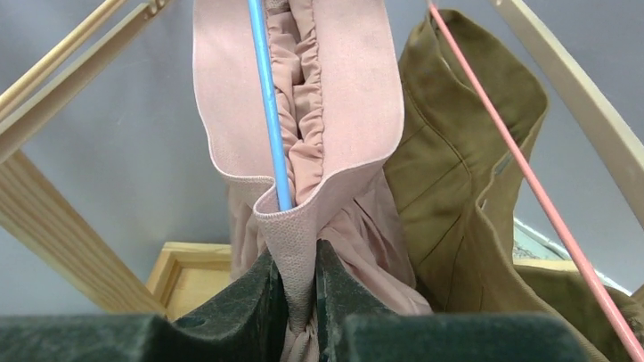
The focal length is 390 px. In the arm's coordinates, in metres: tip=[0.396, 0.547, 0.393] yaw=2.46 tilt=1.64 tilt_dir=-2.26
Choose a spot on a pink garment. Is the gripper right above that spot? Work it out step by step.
Pink garment: pixel (330, 35)
Where the gripper would land: (303, 247)
Offset right in the picture ≈ 0.015 m
Offset up in the picture ≈ 0.105 m
Picture right, in the arm's axes = (cos(yaw), sin(yaw)) = (cos(2.46), sin(2.46)) = (-0.777, 0.630)
Picture up, in the arm's axes = (-sin(yaw), cos(yaw)) = (-0.630, -0.777)
Move = offset right × picture right + offset up × picture up = 0.015 × (-0.777, 0.630) + 0.105 × (-0.630, -0.777) = (-0.078, -0.072) m
New position = tip + move = (0.396, 0.547) + (-0.078, -0.072) = (0.318, 0.475) m
Distance to move = √((-0.078)² + (-0.072)²) = 0.106 m
Lined up (within 0.02 m)? 0.106 ≥ 0.02, so no
